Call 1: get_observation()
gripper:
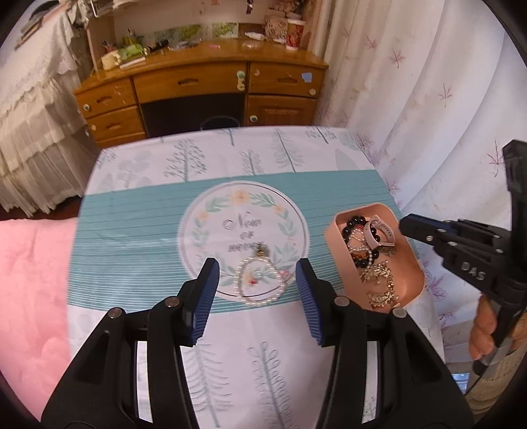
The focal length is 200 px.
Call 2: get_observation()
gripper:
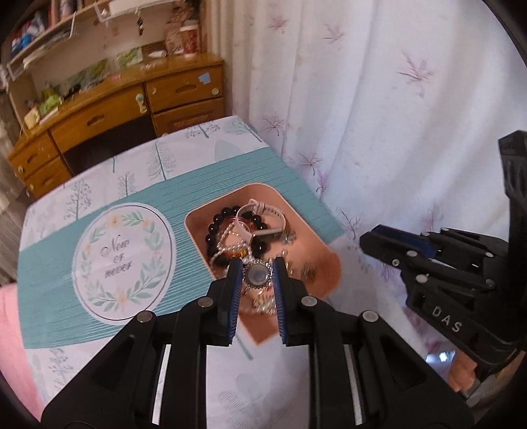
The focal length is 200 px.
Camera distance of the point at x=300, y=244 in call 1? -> 12.2 inches.
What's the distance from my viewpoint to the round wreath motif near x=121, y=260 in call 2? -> 9.7 inches.
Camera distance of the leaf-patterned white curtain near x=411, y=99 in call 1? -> 14.2 inches.
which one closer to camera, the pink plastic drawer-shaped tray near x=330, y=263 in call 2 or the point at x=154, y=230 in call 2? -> The pink plastic drawer-shaped tray near x=330, y=263 in call 2.
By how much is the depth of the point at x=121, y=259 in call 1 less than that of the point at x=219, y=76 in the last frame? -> 18.8 inches.
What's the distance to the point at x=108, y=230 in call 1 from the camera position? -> 11.3 inches.
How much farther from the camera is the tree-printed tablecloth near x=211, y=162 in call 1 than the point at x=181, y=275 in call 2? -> 5.7 inches.
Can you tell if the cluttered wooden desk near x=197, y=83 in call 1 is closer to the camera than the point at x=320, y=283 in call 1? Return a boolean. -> False
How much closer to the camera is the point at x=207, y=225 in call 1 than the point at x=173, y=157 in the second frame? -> 2.7 inches.
